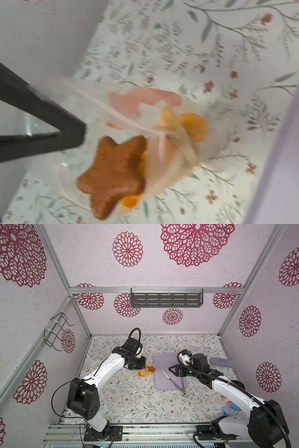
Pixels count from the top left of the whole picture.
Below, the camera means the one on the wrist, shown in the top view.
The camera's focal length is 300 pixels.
The camera sees the spot at x=272, y=216 at a depth of 24.4 cm.
The additional distance from the camera to the spot at x=220, y=36, beyond the spot at x=217, y=180, is 8.9 cm.
The spot at x=233, y=50 lies at roughly 37.4 cm from the camera.
Looking at the spot at x=2, y=201 and the spot at x=174, y=73, the camera sits closer to the spot at x=174, y=73.
In camera coordinates, the spot at x=37, y=96 has a depth of 21.5 cm.
The distance from the spot at x=37, y=96 to the spot at x=272, y=216 is 20.2 cm.
The straight-line distance between the spot at x=217, y=180 and the spot at x=174, y=73 is 18.6 cm.
